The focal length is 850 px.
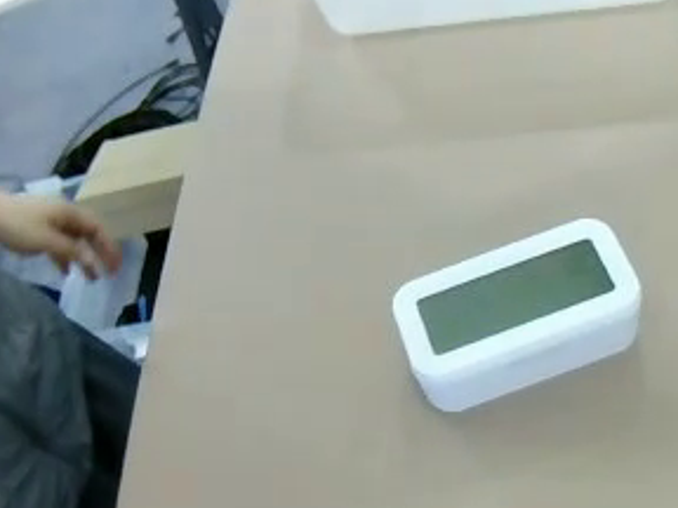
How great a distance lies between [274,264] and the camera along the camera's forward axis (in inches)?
23.71

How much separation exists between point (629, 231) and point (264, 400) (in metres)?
0.26

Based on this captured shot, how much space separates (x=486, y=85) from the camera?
25.48 inches

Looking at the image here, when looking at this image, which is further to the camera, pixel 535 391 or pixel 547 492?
pixel 535 391

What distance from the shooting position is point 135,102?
2.41 metres

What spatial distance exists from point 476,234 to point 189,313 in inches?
8.15

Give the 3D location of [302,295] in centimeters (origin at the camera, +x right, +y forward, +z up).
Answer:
(-2.5, 57.8, -2.7)

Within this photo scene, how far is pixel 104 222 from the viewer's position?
1824 mm

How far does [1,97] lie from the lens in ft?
8.82

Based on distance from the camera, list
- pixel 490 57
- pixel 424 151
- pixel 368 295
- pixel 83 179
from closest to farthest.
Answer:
pixel 368 295 → pixel 424 151 → pixel 490 57 → pixel 83 179

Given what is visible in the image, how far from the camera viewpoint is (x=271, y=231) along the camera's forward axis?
62.0cm

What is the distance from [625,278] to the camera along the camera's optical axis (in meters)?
0.46

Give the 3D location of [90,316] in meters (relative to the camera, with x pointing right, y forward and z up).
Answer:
(-0.530, 1.770, -0.123)

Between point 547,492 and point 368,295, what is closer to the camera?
point 547,492

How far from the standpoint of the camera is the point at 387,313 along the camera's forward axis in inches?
21.62

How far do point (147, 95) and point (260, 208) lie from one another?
187.1 centimetres

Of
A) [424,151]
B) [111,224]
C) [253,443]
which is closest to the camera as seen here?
[253,443]

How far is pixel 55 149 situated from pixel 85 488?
1.88m

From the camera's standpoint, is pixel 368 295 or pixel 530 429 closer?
pixel 530 429

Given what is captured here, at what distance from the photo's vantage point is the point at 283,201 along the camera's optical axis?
2.086 ft

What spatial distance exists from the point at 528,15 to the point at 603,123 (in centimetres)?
14.0

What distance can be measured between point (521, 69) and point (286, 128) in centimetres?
19.1

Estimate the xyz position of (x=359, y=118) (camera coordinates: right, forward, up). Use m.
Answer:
(0.014, 0.664, 0.106)
